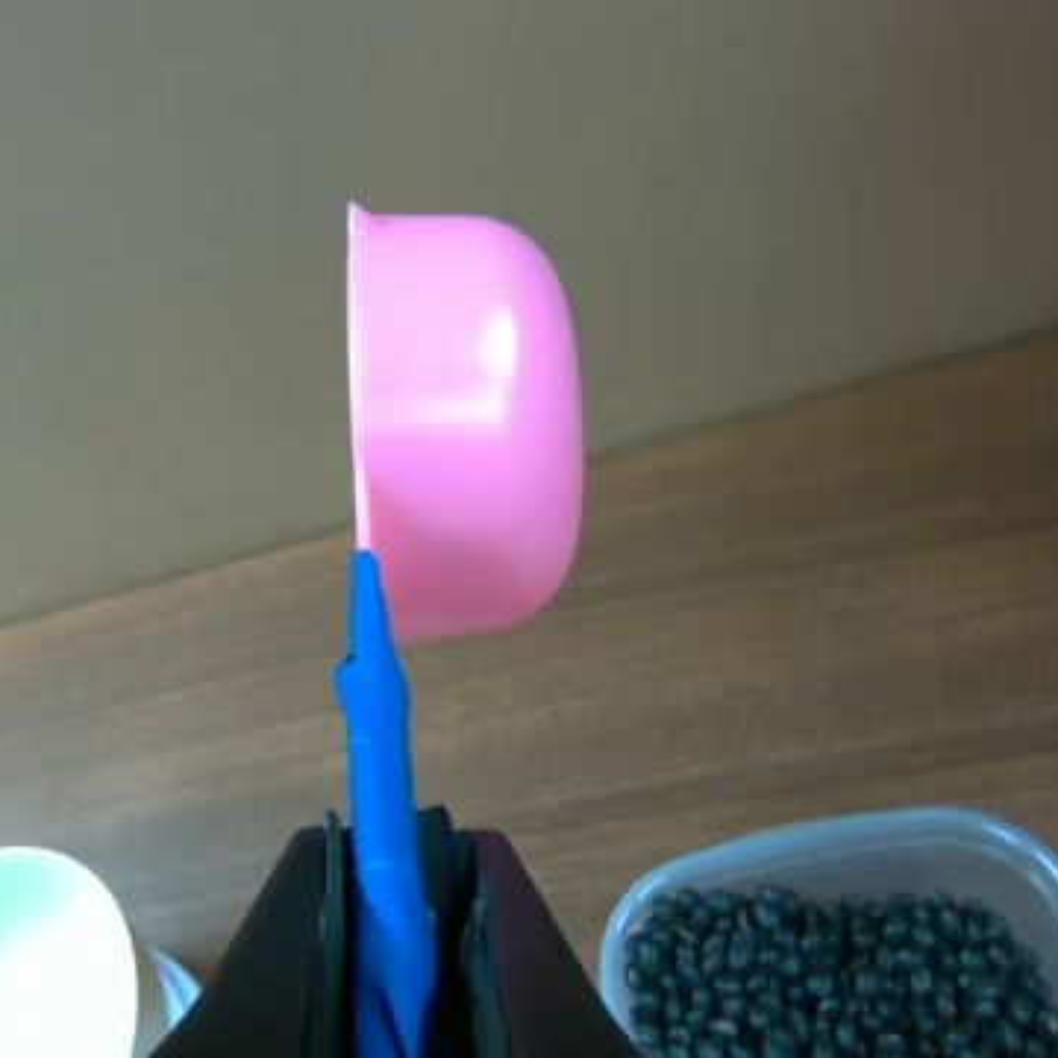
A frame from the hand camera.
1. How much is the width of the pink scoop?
0.032 m
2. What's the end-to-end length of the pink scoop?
0.060 m
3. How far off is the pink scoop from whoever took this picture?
0.129 m
